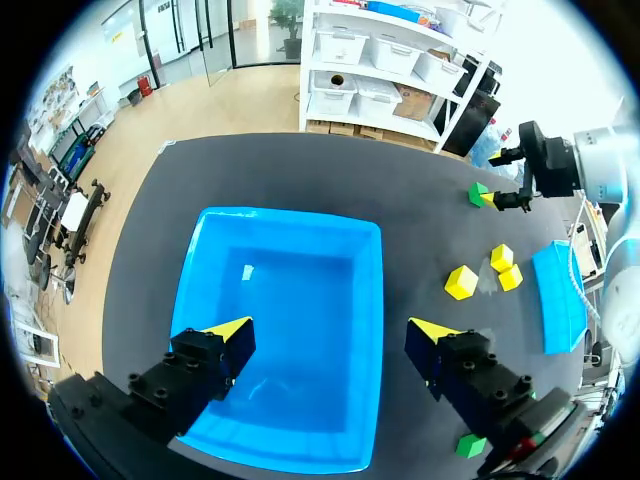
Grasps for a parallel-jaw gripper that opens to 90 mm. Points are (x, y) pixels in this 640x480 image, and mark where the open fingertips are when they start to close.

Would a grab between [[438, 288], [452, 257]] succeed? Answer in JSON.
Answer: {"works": false, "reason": "slips"}

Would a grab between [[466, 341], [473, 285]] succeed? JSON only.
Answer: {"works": false, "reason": "slips"}

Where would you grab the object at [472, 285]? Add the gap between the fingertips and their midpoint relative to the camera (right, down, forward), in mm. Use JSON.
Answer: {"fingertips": [[439, 267], [475, 299]], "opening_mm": 78, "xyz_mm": [175, 54, 244]}

